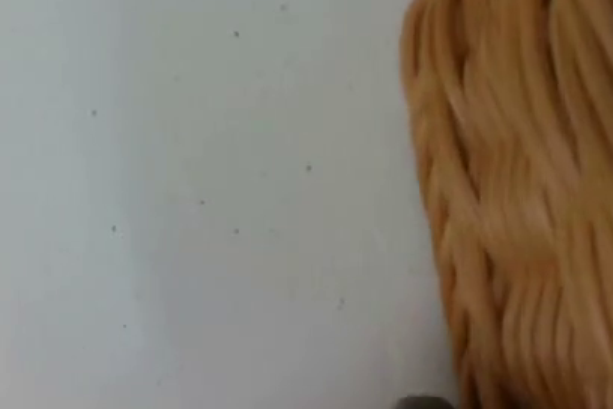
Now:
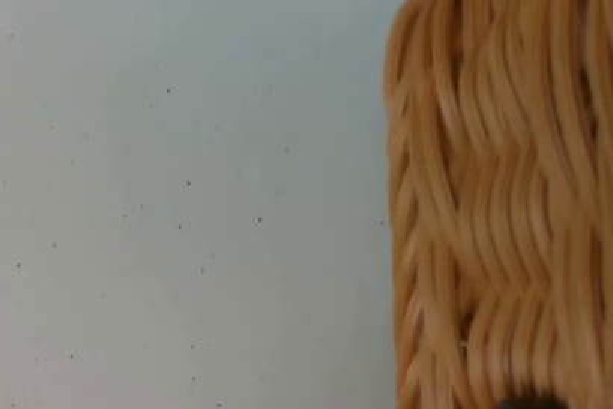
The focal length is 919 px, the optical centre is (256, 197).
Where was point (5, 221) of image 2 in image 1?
out of view
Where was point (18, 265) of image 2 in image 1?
[233, 34]
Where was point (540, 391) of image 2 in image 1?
on the gripper
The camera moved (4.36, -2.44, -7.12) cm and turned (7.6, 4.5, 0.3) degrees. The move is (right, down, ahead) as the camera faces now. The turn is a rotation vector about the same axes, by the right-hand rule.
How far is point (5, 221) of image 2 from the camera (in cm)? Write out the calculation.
Same point in image 1: out of view, so can't triangulate
Estimated depth ~ 23.5 cm
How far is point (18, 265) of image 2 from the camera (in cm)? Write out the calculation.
Same point in image 1: (233, 34)
Lens distortion: small
Corrected for the turn = (233, 34) rotated by (-7.6, -4.5, -0.3) degrees = (161, 157)
Parallax in x = 161 - 18 = 143 px
Pixels from centre = 161 - 256 = -95 px
Depth = (focal length * move right - pixels from centre * move ahead) / parallax = (919 * 4.36 - (-95) * (-7.12)) / 143 = (4006.84 - 676.4) / 143 = 3330.44 / 143 = 23.3 cm
